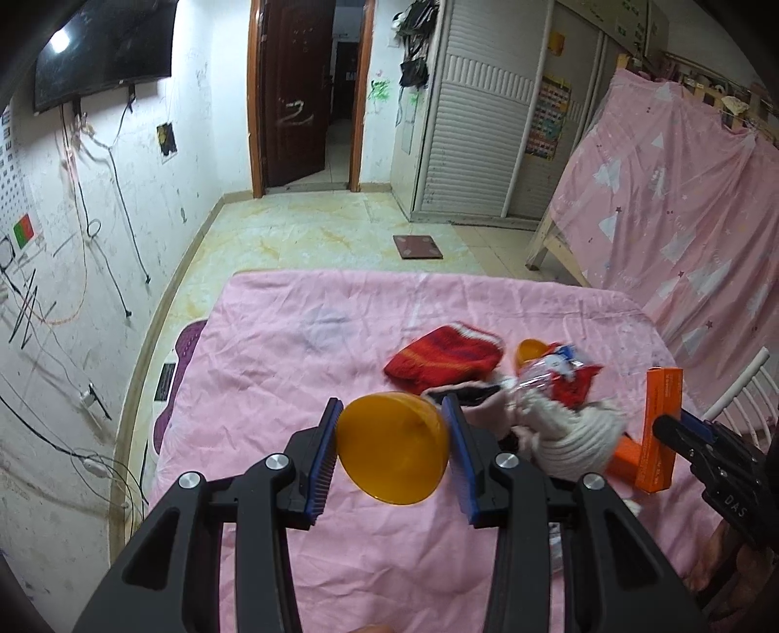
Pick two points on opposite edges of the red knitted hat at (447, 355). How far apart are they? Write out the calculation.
Real size ≈ 9.4 cm
Opposite edges: (383, 369), (503, 344)
Size in pixels = √((503 − 383)² + (369 − 344)²) = 123 px
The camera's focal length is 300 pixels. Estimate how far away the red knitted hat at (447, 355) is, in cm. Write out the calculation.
Distance = focal length × real size ÷ size in pixels = 300 × 9.4 ÷ 123 = 22.9 cm
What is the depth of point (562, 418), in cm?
14.2
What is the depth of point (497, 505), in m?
0.062
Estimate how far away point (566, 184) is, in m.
1.326
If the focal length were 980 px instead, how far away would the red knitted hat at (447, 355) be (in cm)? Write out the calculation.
Distance = focal length × real size ÷ size in pixels = 980 × 9.4 ÷ 123 = 74.9 cm
